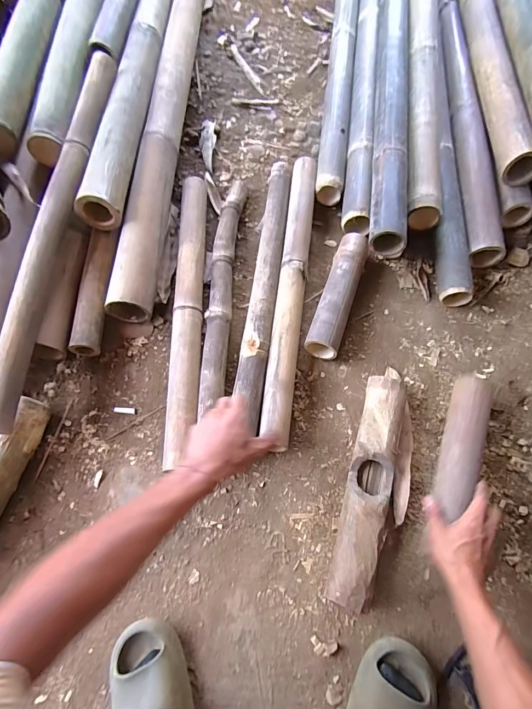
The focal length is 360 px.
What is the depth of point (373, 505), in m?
0.572
